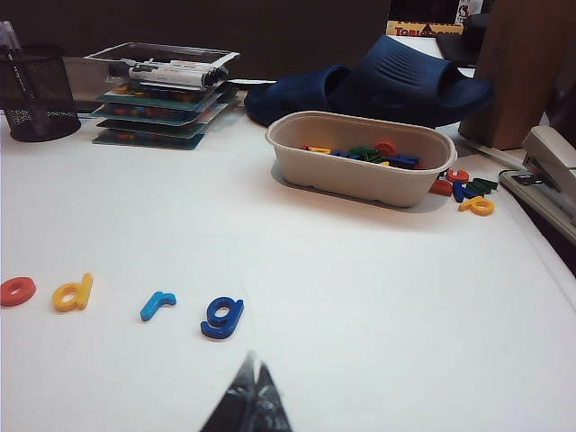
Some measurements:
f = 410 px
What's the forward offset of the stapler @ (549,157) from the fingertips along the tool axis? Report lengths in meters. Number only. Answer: 0.301
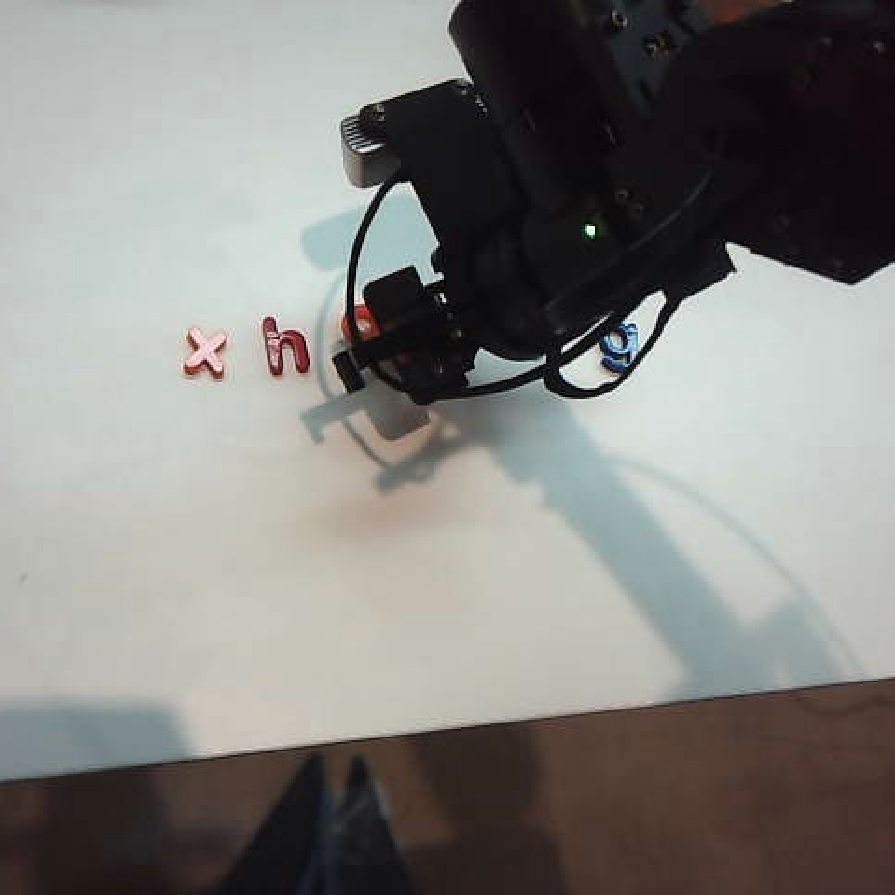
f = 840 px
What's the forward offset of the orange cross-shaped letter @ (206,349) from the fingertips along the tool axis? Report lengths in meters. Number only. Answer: 0.336
